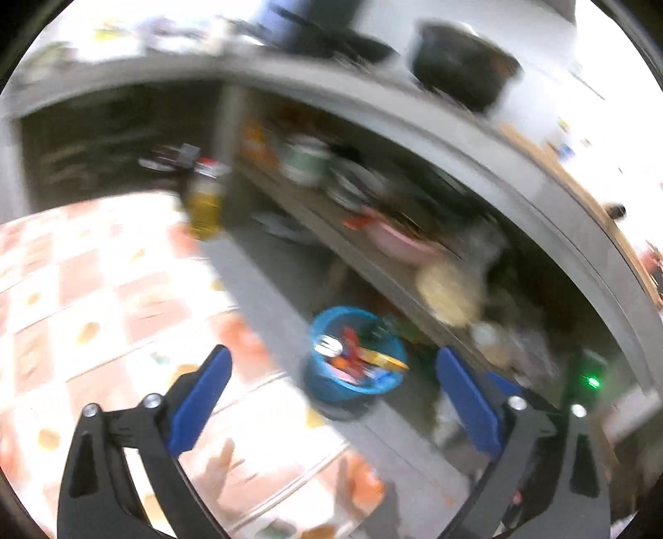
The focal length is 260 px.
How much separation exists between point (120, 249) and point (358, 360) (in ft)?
1.918

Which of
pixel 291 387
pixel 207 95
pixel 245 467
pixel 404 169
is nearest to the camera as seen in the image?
pixel 245 467

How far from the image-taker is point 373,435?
676 mm

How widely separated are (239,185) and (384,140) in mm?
628

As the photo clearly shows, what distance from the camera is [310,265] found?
1129mm

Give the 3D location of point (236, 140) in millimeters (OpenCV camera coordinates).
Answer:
(-360, -526, 819)

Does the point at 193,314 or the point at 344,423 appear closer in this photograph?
the point at 193,314

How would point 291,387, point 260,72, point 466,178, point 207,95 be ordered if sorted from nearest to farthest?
point 291,387, point 466,178, point 260,72, point 207,95

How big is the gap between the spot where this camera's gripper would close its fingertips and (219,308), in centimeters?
20.0

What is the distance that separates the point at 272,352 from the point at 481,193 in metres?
0.713

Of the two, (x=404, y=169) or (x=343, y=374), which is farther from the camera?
(x=404, y=169)

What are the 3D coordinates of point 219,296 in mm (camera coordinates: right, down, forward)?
(-138, 21, 293)

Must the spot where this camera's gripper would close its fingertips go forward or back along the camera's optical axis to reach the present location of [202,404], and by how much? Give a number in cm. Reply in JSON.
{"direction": "back", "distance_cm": 5.3}

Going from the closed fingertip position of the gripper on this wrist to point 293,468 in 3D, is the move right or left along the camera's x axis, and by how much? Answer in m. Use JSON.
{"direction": "left", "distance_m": 0.033}

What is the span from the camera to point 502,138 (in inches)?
10.79

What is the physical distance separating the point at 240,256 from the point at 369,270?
0.605 m

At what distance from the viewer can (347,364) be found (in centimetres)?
66.0

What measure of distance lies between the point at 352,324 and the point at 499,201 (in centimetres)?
51.1

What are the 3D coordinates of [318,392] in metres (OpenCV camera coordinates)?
(-0.039, 0.319, 0.673)

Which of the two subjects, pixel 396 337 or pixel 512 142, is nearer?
pixel 512 142

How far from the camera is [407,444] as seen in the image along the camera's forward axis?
0.678 m

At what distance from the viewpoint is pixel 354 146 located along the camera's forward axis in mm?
1038

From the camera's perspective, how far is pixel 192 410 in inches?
2.74

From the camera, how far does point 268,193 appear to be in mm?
829

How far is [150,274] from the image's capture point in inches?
10.72

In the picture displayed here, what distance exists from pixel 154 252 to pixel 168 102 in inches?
43.93

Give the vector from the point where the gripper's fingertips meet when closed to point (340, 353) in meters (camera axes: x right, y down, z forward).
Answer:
(0.025, 0.167, 0.551)
